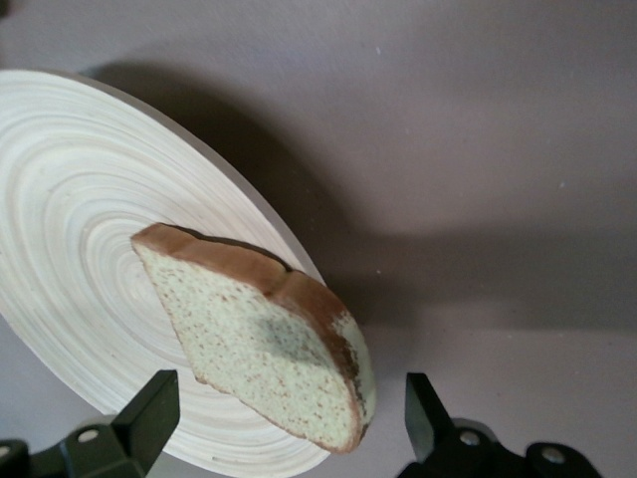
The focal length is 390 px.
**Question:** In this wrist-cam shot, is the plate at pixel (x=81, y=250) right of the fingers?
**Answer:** no

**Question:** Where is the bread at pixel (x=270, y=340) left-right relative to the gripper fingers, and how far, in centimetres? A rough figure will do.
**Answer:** left 1 centimetre

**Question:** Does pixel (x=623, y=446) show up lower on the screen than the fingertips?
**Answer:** yes

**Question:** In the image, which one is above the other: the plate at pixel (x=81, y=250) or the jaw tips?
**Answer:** the plate at pixel (x=81, y=250)

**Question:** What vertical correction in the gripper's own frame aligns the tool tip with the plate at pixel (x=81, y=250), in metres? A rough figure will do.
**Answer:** up 0.04 metres

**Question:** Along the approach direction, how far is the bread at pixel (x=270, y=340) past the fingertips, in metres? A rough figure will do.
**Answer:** 0.01 metres

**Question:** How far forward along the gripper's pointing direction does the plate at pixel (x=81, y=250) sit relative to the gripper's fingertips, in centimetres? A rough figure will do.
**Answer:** 11 centimetres

